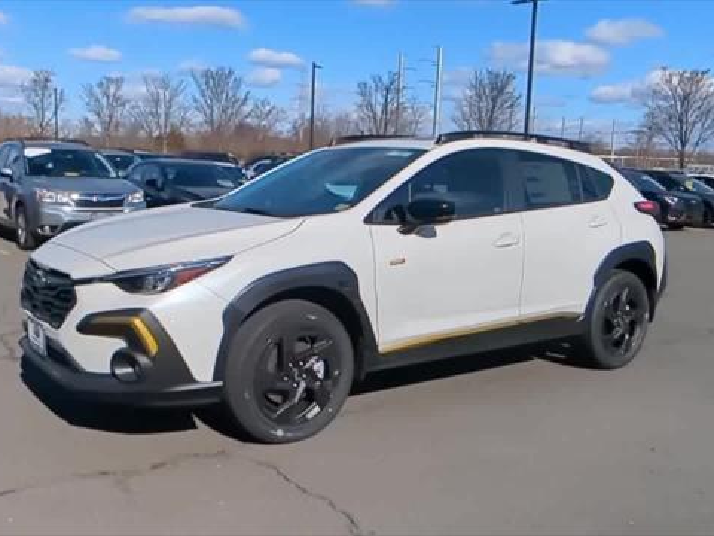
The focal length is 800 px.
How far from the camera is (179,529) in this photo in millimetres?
3498

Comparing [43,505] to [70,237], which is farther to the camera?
[70,237]

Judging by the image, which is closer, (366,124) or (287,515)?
(287,515)

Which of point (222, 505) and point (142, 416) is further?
point (142, 416)

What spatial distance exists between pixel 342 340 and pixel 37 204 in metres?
8.59

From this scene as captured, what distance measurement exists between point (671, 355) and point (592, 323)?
1.41 m

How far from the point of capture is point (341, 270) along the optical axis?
15.0ft

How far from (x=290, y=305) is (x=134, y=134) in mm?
56944

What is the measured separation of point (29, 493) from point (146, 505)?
585 mm

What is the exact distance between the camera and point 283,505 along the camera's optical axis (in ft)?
12.4

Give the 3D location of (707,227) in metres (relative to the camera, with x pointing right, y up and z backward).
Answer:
(11.07, 1.29, -25.63)

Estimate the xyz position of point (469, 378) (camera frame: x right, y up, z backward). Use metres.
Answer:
(0.83, -0.82, -5.98)

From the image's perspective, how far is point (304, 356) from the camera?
4.49 metres

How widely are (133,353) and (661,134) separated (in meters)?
57.0

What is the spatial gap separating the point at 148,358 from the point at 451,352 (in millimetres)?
2050

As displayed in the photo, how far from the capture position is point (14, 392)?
5.22m

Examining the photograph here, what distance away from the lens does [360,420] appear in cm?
496

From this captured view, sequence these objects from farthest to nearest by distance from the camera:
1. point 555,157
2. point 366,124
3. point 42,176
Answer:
point 366,124 → point 42,176 → point 555,157

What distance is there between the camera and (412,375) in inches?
235

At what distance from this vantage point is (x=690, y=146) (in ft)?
183

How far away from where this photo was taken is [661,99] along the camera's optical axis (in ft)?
181

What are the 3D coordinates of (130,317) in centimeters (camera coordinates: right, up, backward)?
(-113, -25, -398)

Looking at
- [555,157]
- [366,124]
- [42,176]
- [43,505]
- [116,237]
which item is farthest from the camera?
[366,124]
